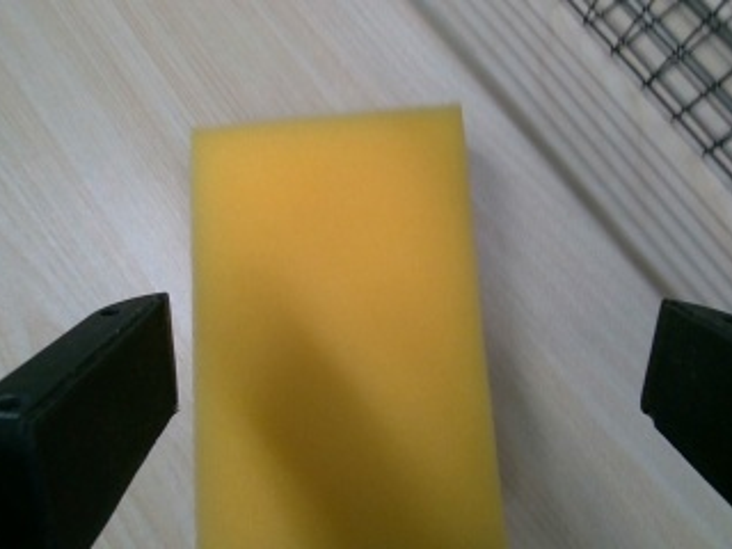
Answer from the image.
### I wonder if the spot at (8,184) is further away from the camera than the sponge near (341,332). Write 1 for yes and 0 for no.
1

### Does the spot at (174,303) lie beyond 25 centimetres of the camera? Write 1 for yes and 0 for no.
0

### Tell me how far into the scene the spot at (17,24) sits, measured from the camera. In cm, please.
Approximately 16.8 centimetres.

